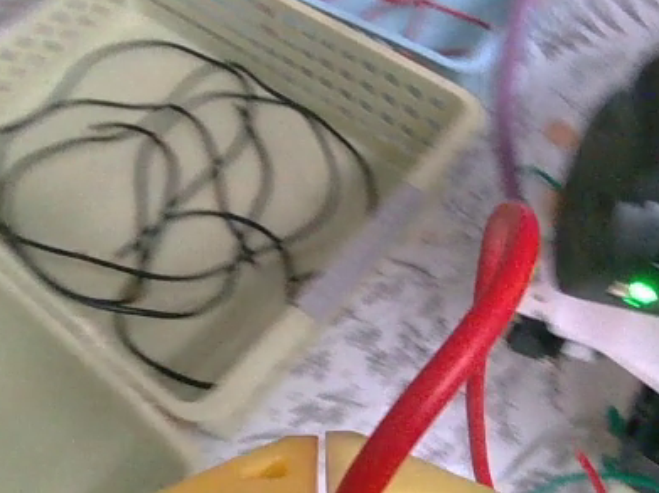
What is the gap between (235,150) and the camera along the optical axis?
1.360 ft

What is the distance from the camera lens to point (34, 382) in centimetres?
34.2

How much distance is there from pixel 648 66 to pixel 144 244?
0.29 metres

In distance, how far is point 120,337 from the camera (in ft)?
1.15

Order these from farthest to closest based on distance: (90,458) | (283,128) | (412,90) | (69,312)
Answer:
(283,128) > (412,90) > (90,458) > (69,312)

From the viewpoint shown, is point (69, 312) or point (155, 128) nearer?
point (69, 312)

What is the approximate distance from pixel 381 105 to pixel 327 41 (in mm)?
47

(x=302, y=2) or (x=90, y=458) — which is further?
(x=302, y=2)

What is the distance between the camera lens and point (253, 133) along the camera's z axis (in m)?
0.42

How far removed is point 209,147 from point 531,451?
25.7cm

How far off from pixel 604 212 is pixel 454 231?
8.98 inches

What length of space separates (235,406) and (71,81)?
0.976ft

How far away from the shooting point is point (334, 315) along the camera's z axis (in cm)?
36.2

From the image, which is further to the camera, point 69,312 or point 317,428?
point 317,428

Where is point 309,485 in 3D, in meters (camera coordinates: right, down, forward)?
(-0.002, 0.027, 0.076)

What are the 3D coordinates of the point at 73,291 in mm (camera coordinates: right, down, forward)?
(-145, 26, 367)

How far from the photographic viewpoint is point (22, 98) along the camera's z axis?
17.18 inches

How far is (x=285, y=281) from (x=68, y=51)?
0.24m

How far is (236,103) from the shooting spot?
43.4cm

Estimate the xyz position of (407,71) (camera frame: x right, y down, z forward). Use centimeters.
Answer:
(4.0, -9.2, 34.2)

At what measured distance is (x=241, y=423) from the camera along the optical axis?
33.2cm

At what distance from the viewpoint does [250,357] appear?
0.864 feet

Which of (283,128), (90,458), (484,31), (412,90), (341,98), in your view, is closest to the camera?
(90,458)
